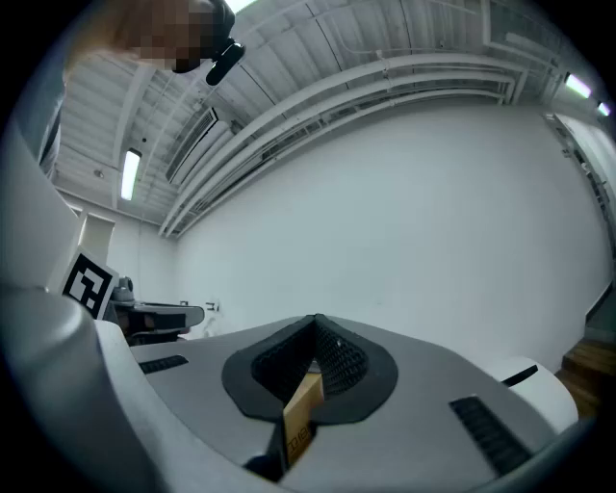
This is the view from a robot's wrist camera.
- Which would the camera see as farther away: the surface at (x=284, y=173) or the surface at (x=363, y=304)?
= surface at (x=284, y=173)
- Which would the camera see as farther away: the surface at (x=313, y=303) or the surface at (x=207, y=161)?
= surface at (x=207, y=161)
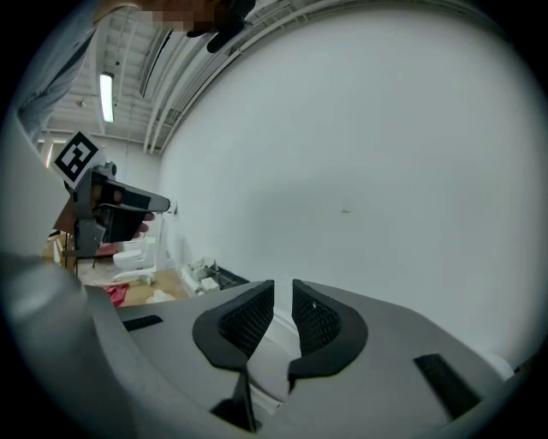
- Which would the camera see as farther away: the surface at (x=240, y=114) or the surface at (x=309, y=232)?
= surface at (x=240, y=114)
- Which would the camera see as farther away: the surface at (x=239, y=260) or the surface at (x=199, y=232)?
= surface at (x=199, y=232)
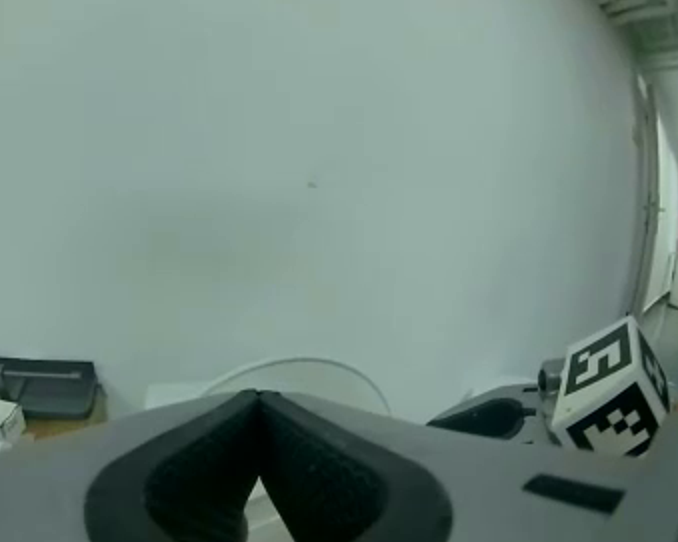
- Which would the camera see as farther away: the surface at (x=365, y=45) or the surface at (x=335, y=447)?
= surface at (x=365, y=45)
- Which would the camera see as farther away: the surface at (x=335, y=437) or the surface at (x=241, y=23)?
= surface at (x=241, y=23)
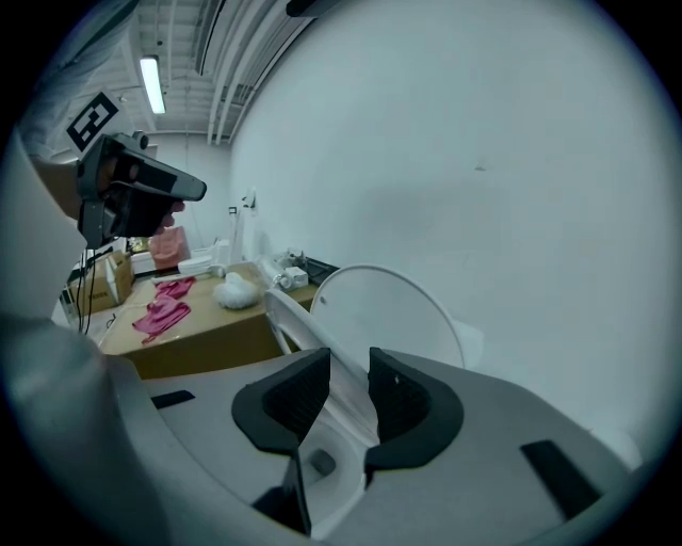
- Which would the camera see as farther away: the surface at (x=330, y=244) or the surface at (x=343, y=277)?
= surface at (x=330, y=244)
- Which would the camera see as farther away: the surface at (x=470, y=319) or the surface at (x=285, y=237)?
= surface at (x=285, y=237)
